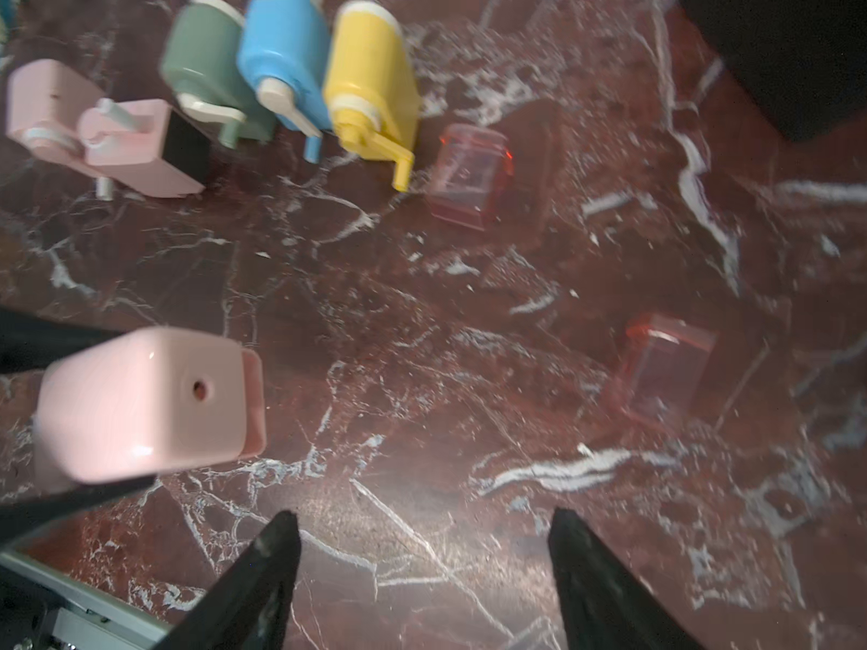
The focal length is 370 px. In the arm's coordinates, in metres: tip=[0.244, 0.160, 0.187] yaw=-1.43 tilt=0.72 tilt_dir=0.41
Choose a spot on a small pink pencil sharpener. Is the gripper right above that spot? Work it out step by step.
Small pink pencil sharpener: at (151, 402)
Where the gripper would land: (478, 453)
Error right in the image ≈ -0.108 m
Error up in the image ≈ 0.029 m
Image right, in the arm's axes = (cos(yaw), sin(yaw)) = (cos(-1.43), sin(-1.43)) = (0.140, -0.990)
Image up, in the arm's axes = (-sin(yaw), cos(yaw)) = (0.990, 0.140)
Move = error right · image right + error up · image up = -0.108 · (0.140, -0.990) + 0.029 · (0.990, 0.140) = (0.014, 0.111) m
New position = tip + move = (0.244, 0.160) + (0.014, 0.111) = (0.258, 0.271) m
Length of the move = √(0.014² + 0.111²) = 0.112 m
Lined up (within 0.02 m)? 0.112 ≥ 0.02, so no
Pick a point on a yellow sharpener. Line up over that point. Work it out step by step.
Yellow sharpener: at (371, 96)
Where the gripper would land: (478, 453)
Error right in the image ≈ -0.058 m
Error up in the image ≈ 0.216 m
Image right, in the arm's axes = (cos(yaw), sin(yaw)) = (cos(-1.43), sin(-1.43)) = (0.140, -0.990)
Image up, in the arm's axes = (-sin(yaw), cos(yaw)) = (0.990, 0.140)
Move = error right · image right + error up · image up = -0.058 · (0.140, -0.990) + 0.216 · (0.990, 0.140) = (0.206, 0.088) m
New position = tip + move = (0.244, 0.160) + (0.206, 0.088) = (0.450, 0.248) m
Length of the move = √(0.206² + 0.088²) = 0.224 m
Lined up before the move (within 0.02 m)? 0.224 ≥ 0.02, so no
